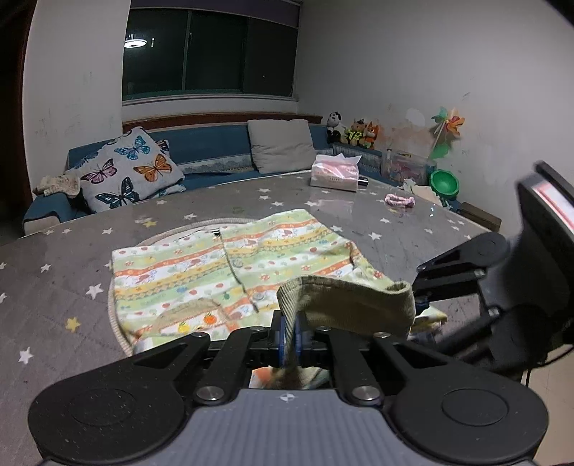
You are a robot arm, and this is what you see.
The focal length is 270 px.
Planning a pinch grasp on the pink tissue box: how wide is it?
12.1 cm
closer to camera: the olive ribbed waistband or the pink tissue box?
the olive ribbed waistband
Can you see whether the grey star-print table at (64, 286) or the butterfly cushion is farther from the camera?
the butterfly cushion
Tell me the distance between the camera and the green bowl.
183.0 cm
